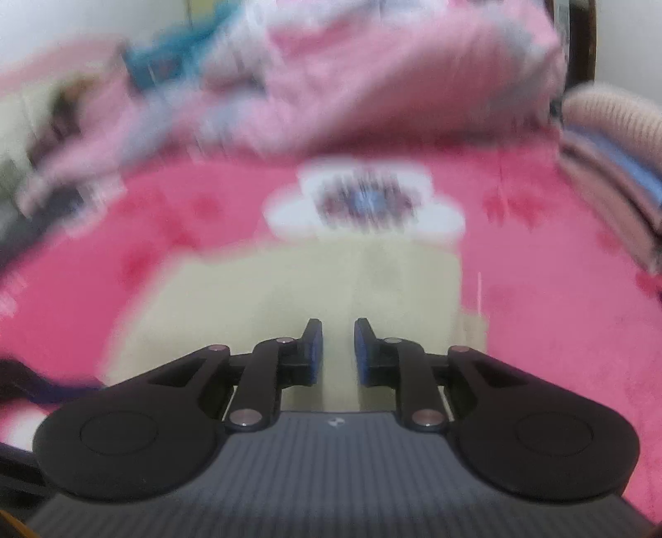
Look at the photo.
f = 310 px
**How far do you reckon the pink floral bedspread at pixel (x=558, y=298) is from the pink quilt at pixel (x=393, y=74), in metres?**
Best guess: 0.361 m.

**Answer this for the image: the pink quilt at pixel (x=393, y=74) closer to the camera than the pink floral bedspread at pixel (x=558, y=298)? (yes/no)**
no

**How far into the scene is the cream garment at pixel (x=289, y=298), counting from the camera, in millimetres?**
148 mm or so.

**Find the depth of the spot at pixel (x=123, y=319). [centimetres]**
About 24.6 cm.

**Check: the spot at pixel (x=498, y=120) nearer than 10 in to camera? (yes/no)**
no

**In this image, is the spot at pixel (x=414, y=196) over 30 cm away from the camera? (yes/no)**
yes

